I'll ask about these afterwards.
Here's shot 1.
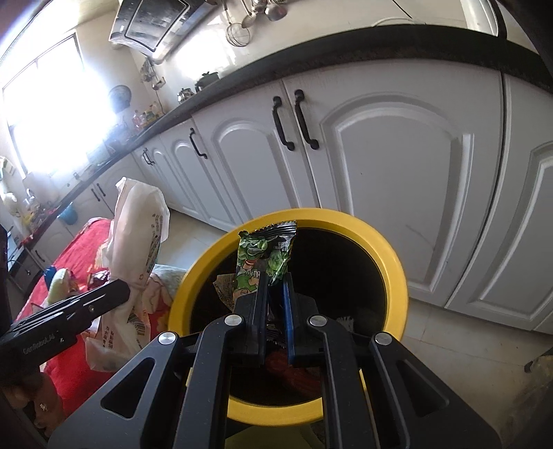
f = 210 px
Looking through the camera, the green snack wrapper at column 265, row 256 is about 5.4 in away.
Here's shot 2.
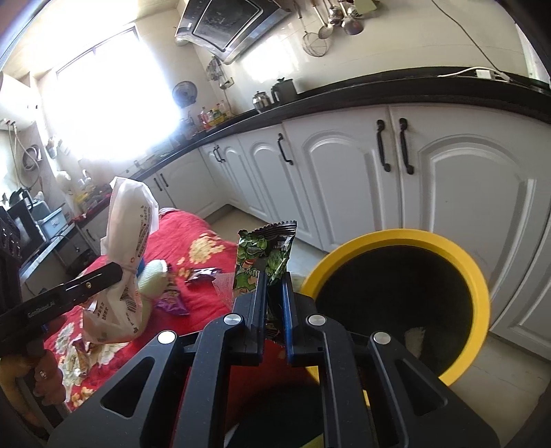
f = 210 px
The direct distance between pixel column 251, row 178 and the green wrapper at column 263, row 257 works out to 42.8 in.
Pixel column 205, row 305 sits 10.4 in from the camera.
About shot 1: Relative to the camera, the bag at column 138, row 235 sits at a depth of 5.5 in.
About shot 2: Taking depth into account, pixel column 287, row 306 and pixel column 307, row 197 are 30.2 in apart.
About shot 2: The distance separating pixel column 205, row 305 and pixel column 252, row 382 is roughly 4.9 in.
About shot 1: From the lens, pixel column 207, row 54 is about 39.0 in away.
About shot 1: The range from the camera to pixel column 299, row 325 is 3.1 in.
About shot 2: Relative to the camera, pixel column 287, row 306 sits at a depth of 3.6 in.
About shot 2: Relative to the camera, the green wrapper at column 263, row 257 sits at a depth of 5.3 in.
